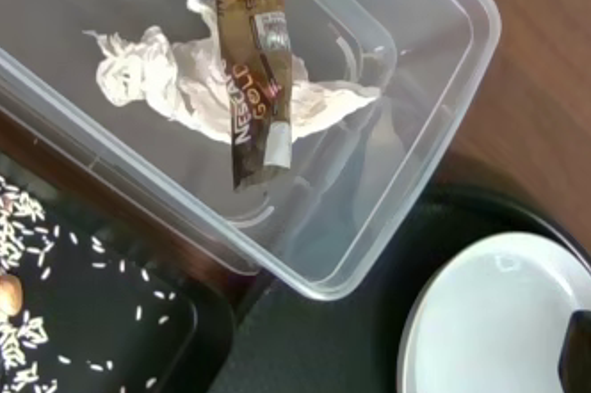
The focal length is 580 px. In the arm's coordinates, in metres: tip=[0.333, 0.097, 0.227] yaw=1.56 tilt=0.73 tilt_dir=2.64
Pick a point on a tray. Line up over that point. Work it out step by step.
Tray: at (139, 326)
Going straight down, the gripper lands at: (113, 273)
Gap right in the image ≈ 0.015 m
Gap up in the image ≈ -0.028 m
Image right, in the arm's axes = (cos(yaw), sin(yaw)) = (cos(1.56), sin(1.56)) = (0.011, 1.000)
Image up, in the arm's axes = (-sin(yaw), cos(yaw)) = (-1.000, 0.011)
Move = gap right × image right + gap up × image up = 0.015 × (0.011, 1.000) + (-0.028) × (-1.000, 0.011) = (0.028, 0.015) m
Goal = tip + move = (0.333, 0.097) + (0.028, 0.015) = (0.361, 0.112) m
Distance to move = √(0.028² + 0.015²) = 0.032 m
Lined up already (within 0.02 m)? 0.032 ≥ 0.02, so no
